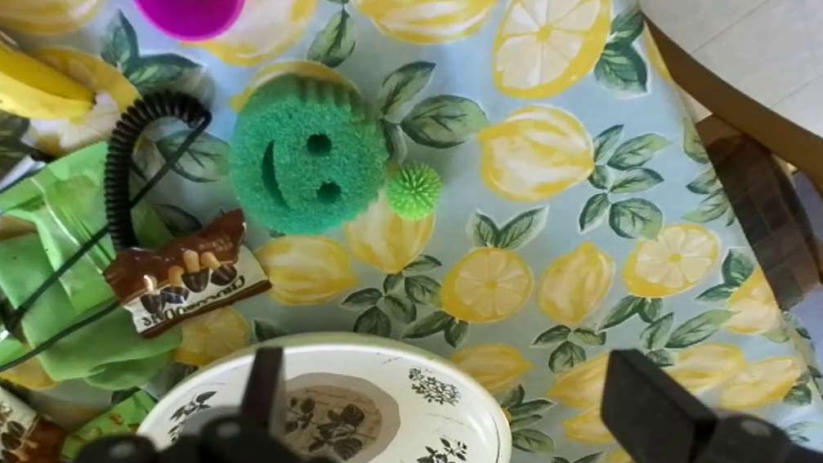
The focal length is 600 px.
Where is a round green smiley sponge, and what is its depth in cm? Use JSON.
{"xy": [305, 156], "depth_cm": 36.2}
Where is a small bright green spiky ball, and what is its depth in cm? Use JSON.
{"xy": [414, 192], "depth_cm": 39.3}
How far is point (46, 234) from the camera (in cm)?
40.0
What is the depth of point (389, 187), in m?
0.40
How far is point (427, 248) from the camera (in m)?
0.46
